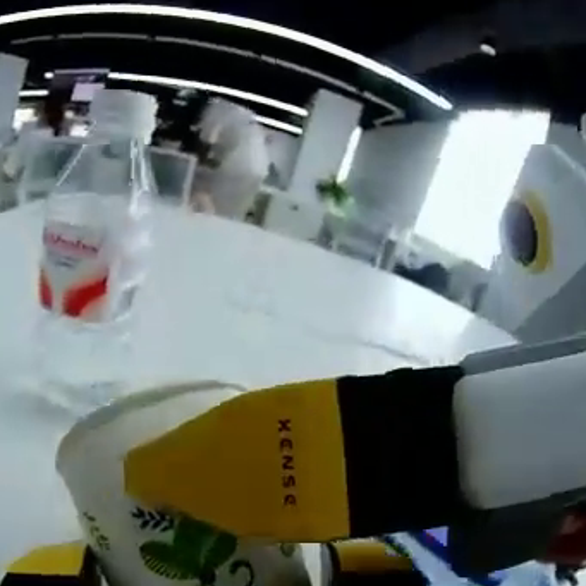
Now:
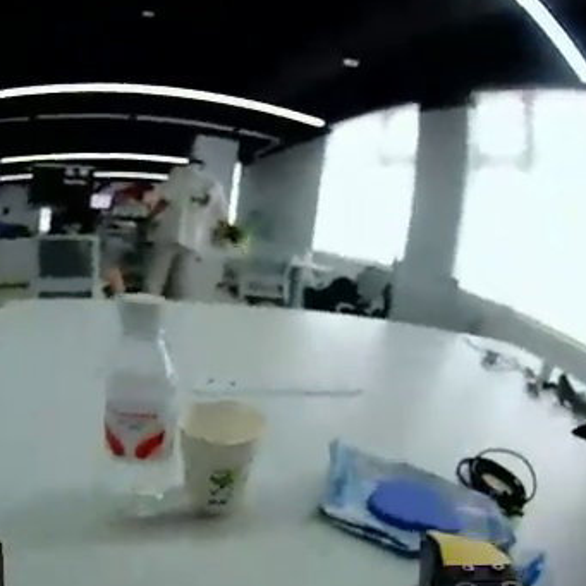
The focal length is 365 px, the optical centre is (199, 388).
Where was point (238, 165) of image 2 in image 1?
[357, 129]
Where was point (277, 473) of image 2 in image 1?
hidden
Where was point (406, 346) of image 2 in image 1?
[483, 338]
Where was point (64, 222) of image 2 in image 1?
[165, 137]
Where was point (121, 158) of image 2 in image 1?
[238, 96]
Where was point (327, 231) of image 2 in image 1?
[433, 216]
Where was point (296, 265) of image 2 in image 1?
[392, 239]
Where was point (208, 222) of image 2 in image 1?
[313, 171]
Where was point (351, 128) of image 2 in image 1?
[478, 119]
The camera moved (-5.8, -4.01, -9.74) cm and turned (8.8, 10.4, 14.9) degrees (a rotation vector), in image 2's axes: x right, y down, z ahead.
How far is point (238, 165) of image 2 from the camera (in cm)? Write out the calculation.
Same point in image 1: (357, 129)
Lens distortion: too large to triangulate
Depth ≈ 514.9 cm
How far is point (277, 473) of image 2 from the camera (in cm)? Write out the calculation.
Same point in image 1: hidden, so can't triangulate
Depth ≈ 36.7 cm
